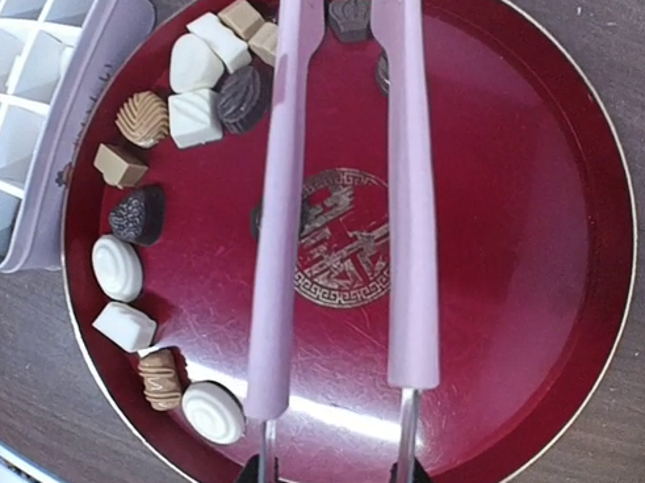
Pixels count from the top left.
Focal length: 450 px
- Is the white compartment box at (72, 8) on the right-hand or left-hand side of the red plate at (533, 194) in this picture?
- left
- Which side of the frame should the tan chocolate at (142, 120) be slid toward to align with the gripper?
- right
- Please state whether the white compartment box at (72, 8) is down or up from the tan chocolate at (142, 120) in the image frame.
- up
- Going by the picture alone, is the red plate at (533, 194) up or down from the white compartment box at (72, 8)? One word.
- down
